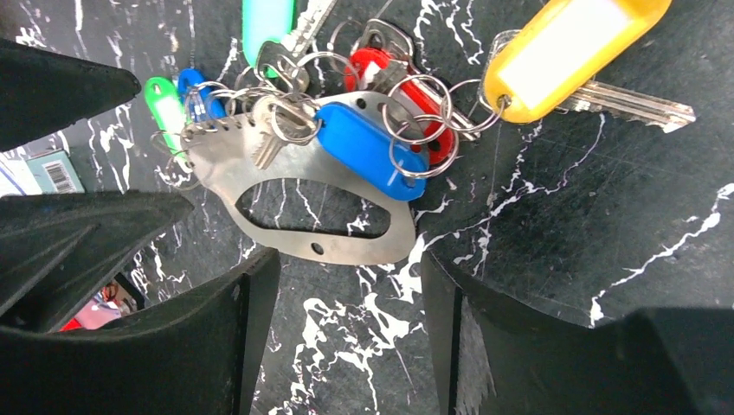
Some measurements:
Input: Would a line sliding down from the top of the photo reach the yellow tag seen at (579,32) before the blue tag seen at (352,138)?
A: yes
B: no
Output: A: yes
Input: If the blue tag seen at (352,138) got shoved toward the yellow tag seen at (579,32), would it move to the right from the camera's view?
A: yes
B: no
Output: A: yes
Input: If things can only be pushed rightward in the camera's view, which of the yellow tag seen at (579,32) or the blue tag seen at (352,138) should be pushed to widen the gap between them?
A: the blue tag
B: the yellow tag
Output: B: the yellow tag
